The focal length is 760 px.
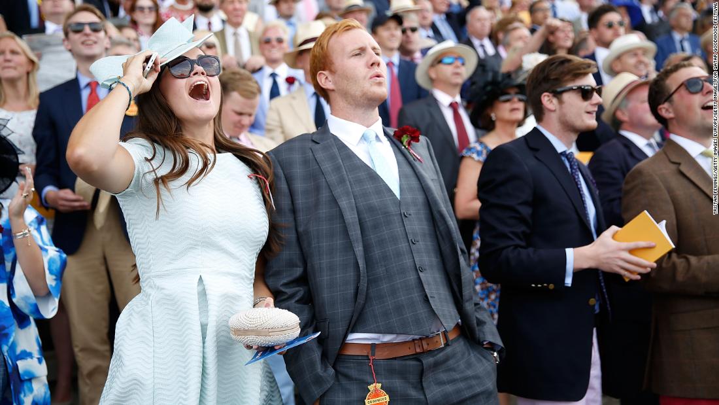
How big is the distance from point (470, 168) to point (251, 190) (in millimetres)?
2792

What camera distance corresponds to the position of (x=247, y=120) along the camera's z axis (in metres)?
5.60

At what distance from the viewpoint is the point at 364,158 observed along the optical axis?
347 centimetres

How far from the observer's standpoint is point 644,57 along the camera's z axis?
328 inches

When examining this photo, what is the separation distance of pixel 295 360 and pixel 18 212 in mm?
1651

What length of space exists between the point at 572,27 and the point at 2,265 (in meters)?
8.47

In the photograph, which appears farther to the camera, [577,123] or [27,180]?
[577,123]

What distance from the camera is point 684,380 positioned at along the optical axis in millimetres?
3990

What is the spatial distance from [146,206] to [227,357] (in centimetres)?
68

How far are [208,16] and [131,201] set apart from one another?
6859 millimetres

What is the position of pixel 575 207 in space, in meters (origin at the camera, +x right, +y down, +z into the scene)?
(1.16, 0.03, 4.04)

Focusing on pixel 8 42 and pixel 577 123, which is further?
pixel 8 42

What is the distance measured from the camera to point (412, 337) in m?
3.24

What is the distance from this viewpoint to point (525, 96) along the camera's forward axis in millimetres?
5965

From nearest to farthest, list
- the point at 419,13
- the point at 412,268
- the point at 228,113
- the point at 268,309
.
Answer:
the point at 268,309
the point at 412,268
the point at 228,113
the point at 419,13

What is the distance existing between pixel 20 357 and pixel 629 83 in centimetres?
479

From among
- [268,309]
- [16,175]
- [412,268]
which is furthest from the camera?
[16,175]

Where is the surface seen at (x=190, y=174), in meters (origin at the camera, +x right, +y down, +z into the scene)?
(-0.67, -0.11, 3.01)

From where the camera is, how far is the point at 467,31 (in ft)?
37.5

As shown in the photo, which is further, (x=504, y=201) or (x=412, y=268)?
(x=504, y=201)

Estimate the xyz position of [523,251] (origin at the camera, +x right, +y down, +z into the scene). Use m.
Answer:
(0.84, 0.25, 3.86)

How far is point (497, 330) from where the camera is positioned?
3.73 meters

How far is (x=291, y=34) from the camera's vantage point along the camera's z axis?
10.1m
